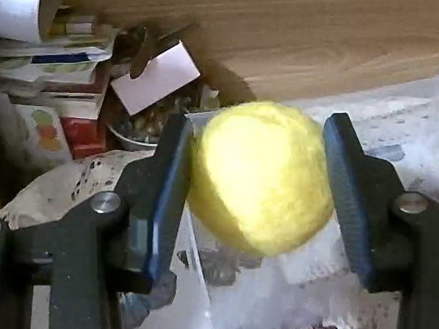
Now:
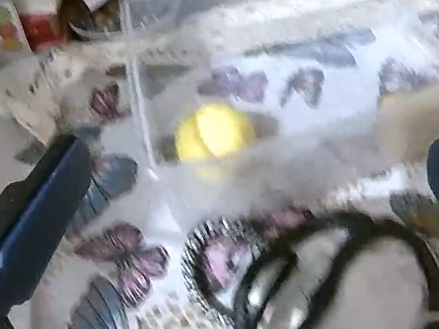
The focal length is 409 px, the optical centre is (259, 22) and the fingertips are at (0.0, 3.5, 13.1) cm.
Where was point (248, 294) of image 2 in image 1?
out of view
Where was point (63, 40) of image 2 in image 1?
[103, 143]
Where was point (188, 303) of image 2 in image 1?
out of view
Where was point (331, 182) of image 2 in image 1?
[360, 303]
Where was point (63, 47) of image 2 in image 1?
[104, 156]
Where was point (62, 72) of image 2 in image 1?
[103, 181]
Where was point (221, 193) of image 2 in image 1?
[256, 308]
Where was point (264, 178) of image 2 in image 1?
[297, 294]
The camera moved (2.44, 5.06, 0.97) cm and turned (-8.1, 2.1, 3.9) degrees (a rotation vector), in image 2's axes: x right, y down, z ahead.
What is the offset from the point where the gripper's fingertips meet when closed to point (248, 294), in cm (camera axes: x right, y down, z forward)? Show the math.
Match in image 1: out of view, so can't triangulate
Depth by eye ≈ 14.5 cm
Right of the camera ≈ -0.5 cm
Down from the camera ≈ 11.5 cm
Offset = (right, down, depth) − fingertips = (-0.5, 11.5, 14.5) − (0.0, 3.5, 13.1) = (-0.5, 8.0, 1.4) cm
Between the fingers? no
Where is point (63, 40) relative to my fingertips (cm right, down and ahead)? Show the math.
Match in image 1: (103, 143)
Lens distortion: too large to triangulate
Depth by eye ≈ 30.7 cm
Right of the camera ≈ -16.0 cm
Down from the camera ≈ 1.4 cm
Offset = (right, down, depth) − fingertips = (-16.0, 1.4, 30.7) − (0.0, 3.5, 13.1) = (-16.0, -2.1, 17.6) cm
Between the fingers? no
